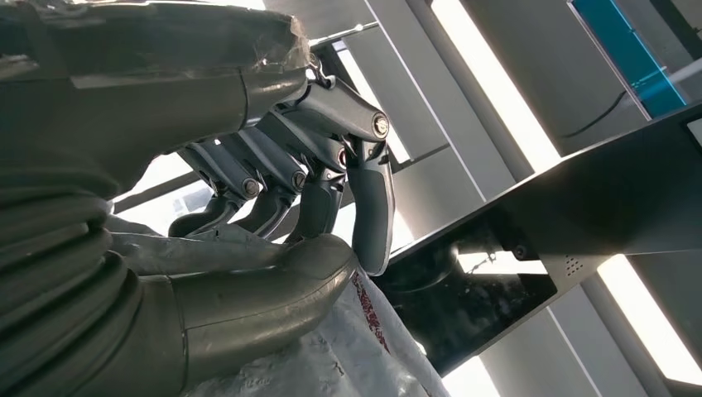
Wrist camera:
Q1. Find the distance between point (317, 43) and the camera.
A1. ~1.84 m.

